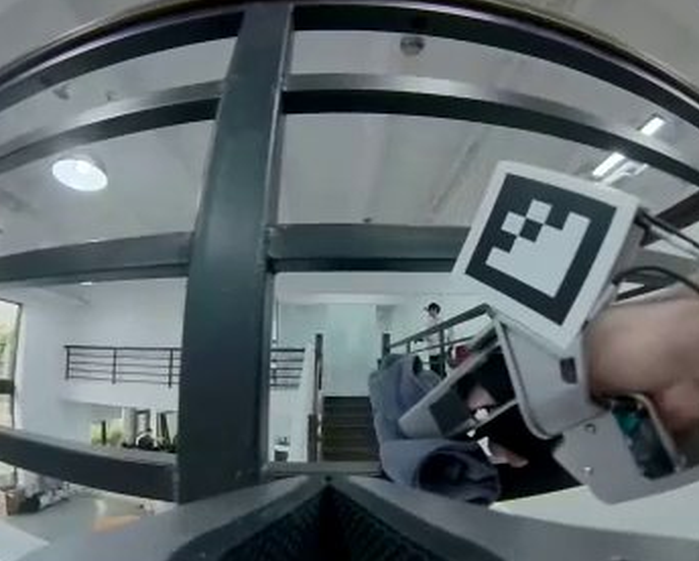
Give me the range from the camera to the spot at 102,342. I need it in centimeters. around 616.8 centimeters
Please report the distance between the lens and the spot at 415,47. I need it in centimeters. around 220.1 centimeters
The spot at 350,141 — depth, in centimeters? around 443.5 centimeters
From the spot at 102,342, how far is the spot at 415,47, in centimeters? around 839.6 centimeters
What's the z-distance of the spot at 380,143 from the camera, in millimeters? around 4490 millimeters
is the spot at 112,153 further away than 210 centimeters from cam yes
